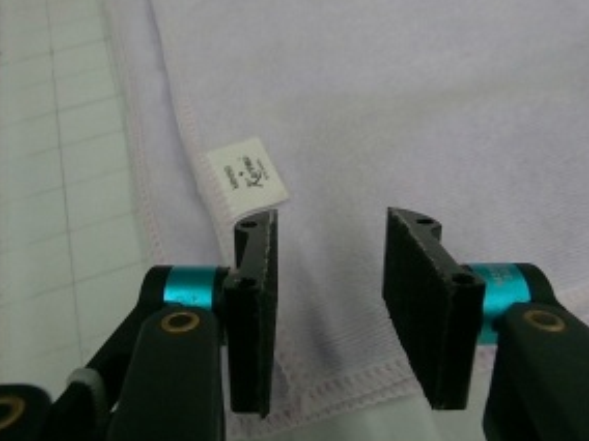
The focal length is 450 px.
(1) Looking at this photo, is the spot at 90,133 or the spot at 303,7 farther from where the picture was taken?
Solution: From the camera's viewpoint, the farther of the spot at 90,133 and the spot at 303,7 is the spot at 303,7.
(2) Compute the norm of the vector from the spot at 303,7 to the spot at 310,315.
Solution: Measured point to point, the spot at 303,7 and the spot at 310,315 are 146 millimetres apart.
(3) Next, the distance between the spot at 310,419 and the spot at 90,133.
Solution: The spot at 310,419 and the spot at 90,133 sit about 126 millimetres from each other.
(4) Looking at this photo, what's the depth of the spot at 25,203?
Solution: Seen from the camera, the spot at 25,203 lies at a depth of 148 millimetres.
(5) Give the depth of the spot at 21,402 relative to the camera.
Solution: The spot at 21,402 has a depth from the camera of 54 millimetres.
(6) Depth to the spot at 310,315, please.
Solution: Seen from the camera, the spot at 310,315 lies at a depth of 124 millimetres.
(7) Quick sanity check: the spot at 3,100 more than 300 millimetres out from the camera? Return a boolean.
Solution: false
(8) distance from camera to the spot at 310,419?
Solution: The distance from the camera to the spot at 310,419 comes out to 110 millimetres.
